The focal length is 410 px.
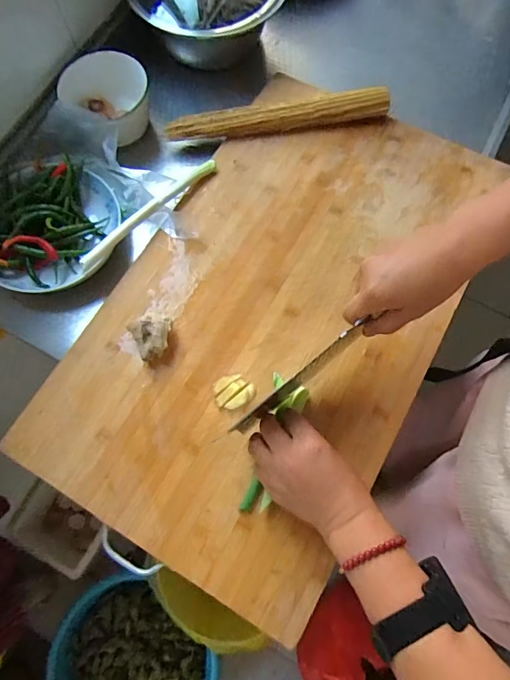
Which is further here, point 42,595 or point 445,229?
point 42,595

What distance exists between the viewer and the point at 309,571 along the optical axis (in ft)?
1.41

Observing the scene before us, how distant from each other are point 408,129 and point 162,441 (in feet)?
1.78

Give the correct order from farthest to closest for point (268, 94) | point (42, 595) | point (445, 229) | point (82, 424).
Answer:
point (42, 595)
point (268, 94)
point (82, 424)
point (445, 229)

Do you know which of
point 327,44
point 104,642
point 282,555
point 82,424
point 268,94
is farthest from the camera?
point 104,642

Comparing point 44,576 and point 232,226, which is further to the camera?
point 44,576

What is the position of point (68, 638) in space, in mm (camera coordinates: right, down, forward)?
(-439, 704, 959)

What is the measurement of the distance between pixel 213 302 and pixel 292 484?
0.24 meters

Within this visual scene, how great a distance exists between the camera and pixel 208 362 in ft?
1.64

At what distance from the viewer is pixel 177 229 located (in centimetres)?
55.4

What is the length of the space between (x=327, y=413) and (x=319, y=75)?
0.57 meters

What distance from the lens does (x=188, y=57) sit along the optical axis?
65.5 centimetres

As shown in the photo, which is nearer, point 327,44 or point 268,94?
point 268,94

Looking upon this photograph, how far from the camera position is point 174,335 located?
0.50 m

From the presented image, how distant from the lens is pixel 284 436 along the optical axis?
1.340ft

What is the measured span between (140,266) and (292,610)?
43.5 cm

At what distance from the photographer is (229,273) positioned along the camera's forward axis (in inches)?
21.14

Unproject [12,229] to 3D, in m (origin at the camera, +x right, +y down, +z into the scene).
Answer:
(-0.313, -0.143, 0.532)

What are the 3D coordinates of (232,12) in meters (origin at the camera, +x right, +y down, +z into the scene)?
(-0.035, -0.512, 0.657)

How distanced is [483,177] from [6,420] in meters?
1.01

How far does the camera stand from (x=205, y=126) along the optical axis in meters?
0.58

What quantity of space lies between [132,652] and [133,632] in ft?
0.13

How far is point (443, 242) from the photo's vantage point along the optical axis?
1.103 feet
